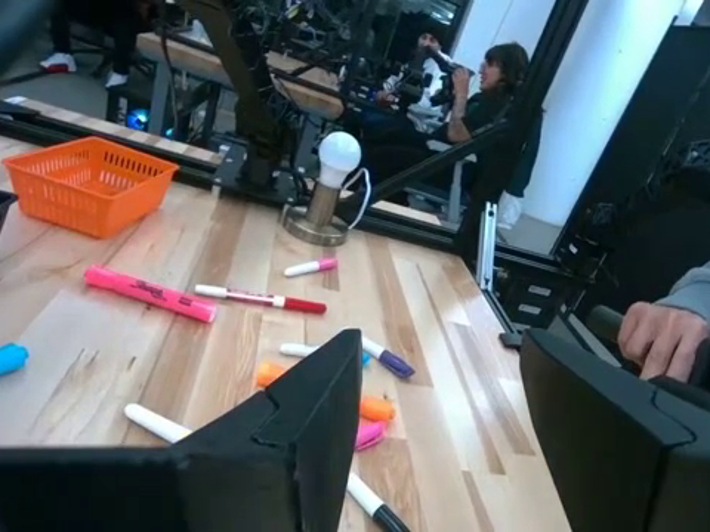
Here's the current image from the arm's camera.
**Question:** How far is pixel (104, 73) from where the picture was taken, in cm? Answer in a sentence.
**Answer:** The range from the camera to pixel (104, 73) is 383.7 cm.

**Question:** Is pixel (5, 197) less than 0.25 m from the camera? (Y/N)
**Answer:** N

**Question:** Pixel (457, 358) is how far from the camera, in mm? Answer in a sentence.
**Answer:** The range from the camera to pixel (457, 358) is 541 mm.

